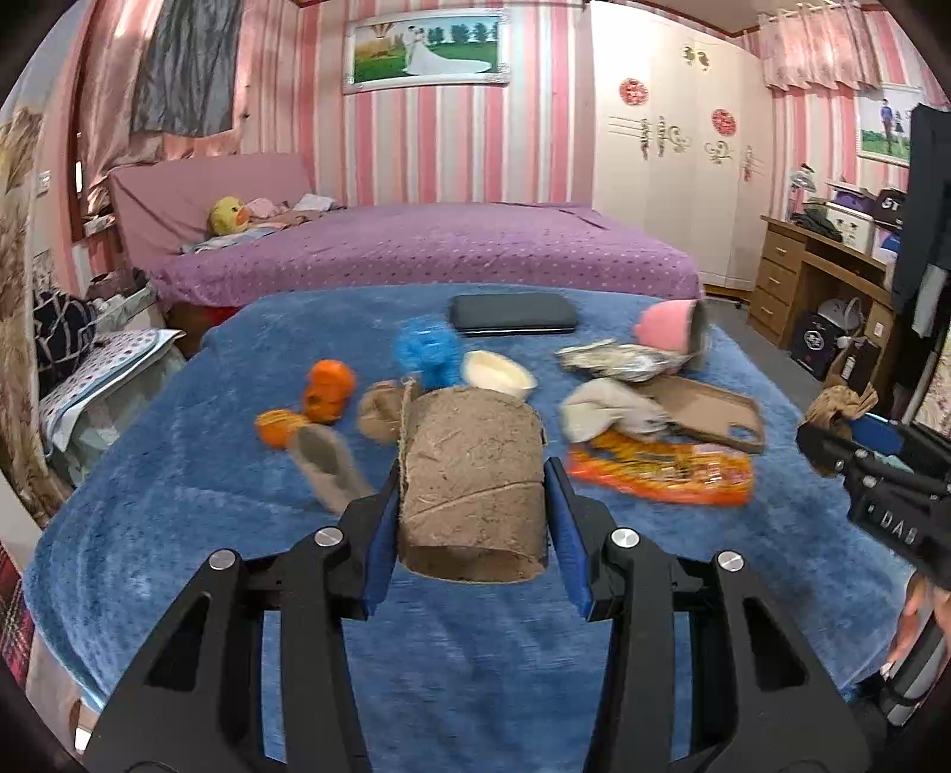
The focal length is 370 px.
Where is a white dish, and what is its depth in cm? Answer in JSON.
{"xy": [493, 371], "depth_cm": 31.4}
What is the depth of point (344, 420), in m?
0.291
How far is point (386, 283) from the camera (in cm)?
105.3
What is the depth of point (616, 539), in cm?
7.2
